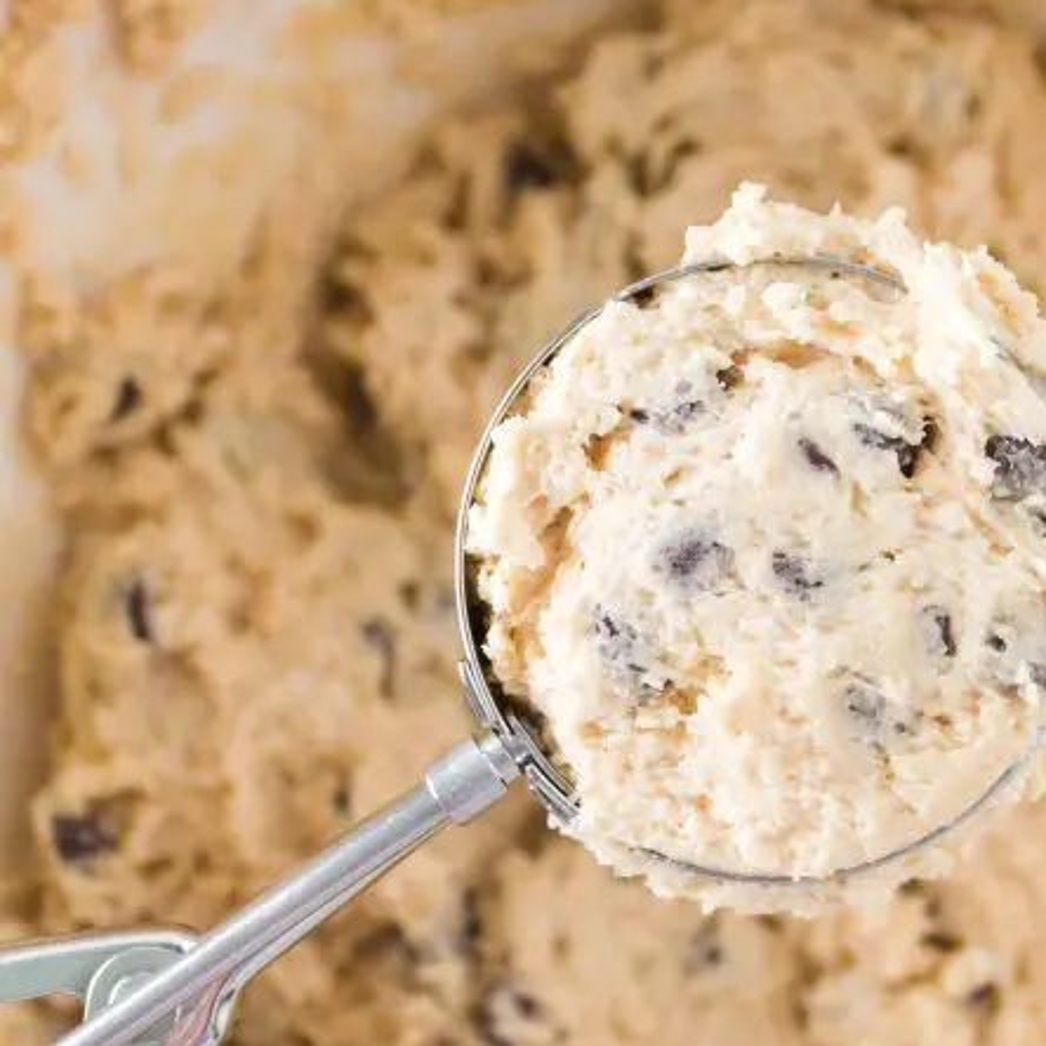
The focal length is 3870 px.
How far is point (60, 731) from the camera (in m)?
0.329
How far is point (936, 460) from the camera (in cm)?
27.5
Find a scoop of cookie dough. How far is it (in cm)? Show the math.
Position in the image: (809, 554)
Edge pixels: (578, 832), (1030, 298)
Apparent size = sqrt((1030 - 578)^2 + (832 - 298)^2) = 700 px
Real size: about 5.0 cm
Distance from the camera = focal length * real size / apparent size = 3870 * 5.0 / 700 = 27.6 cm
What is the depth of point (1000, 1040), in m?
0.334
